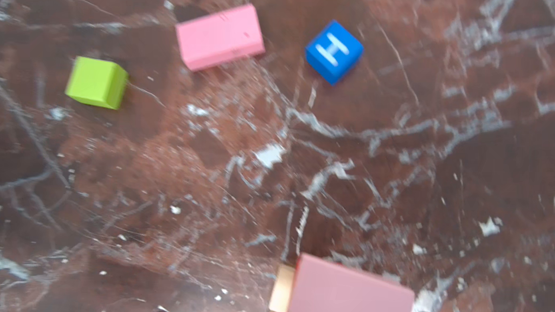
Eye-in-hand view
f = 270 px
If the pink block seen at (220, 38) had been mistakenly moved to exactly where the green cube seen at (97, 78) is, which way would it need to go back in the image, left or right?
Right.
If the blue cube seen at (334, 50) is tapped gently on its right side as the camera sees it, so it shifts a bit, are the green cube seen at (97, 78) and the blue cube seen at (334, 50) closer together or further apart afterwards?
Closer together.
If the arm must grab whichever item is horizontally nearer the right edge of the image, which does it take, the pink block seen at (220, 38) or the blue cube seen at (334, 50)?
The blue cube.
